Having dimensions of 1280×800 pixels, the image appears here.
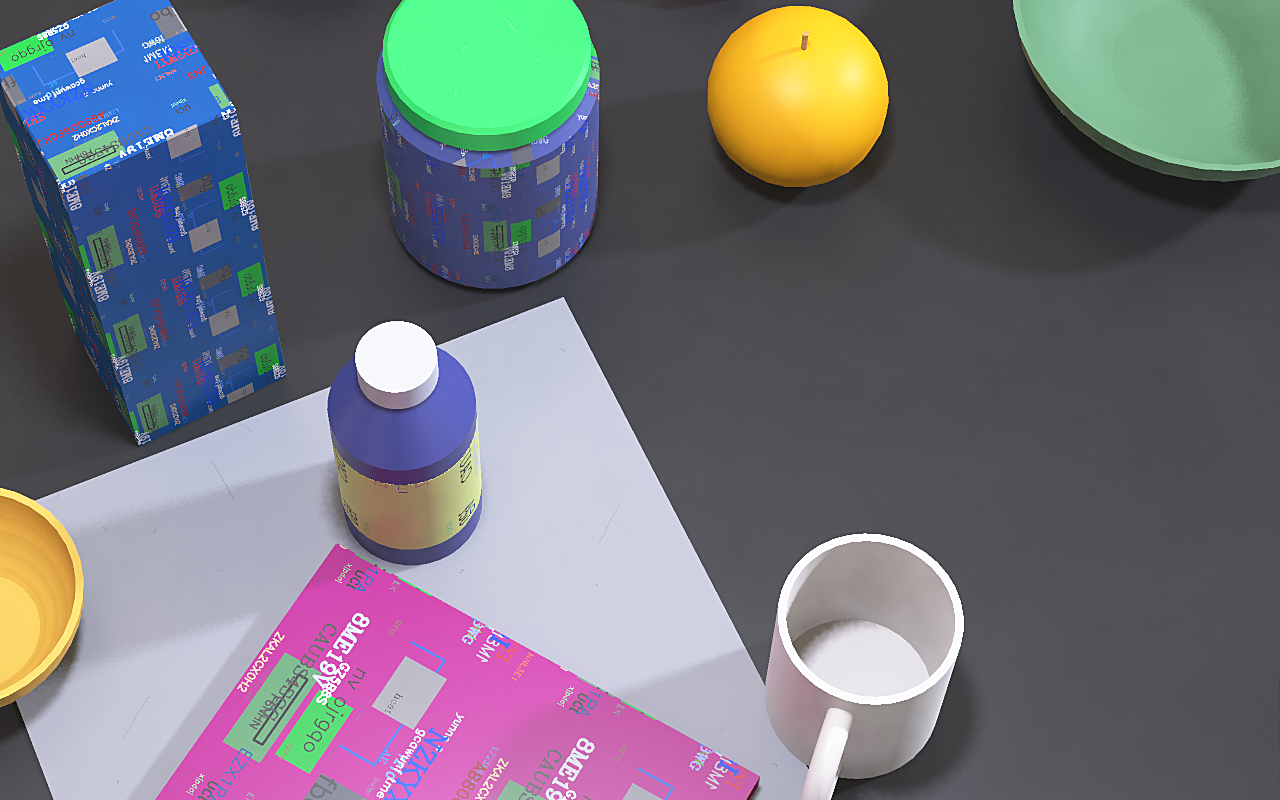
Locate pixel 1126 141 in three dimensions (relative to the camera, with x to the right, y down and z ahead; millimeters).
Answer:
(204, -108, 1139)

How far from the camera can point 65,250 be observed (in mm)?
1024

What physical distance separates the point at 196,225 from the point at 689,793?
0.931ft

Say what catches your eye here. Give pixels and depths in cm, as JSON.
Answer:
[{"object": "mug", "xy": [861, 646], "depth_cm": 107.5}, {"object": "bottle", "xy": [406, 446], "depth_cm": 101.3}]

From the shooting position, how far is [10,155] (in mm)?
1182

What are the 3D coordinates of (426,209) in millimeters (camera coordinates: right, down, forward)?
(-87, -78, 1108)

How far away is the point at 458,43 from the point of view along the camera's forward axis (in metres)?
1.071

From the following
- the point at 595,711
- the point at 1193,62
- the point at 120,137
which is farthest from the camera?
the point at 1193,62

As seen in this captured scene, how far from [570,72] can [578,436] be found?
15.4 centimetres

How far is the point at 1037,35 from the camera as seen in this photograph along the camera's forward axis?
3.917 ft

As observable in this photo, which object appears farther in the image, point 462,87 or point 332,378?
point 332,378

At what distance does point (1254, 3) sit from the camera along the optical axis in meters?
1.229

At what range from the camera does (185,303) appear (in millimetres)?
1045

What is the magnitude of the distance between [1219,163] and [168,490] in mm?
470

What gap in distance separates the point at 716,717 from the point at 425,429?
166 mm

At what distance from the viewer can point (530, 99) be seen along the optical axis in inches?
41.68

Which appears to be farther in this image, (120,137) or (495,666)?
(495,666)

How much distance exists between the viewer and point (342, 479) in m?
1.055
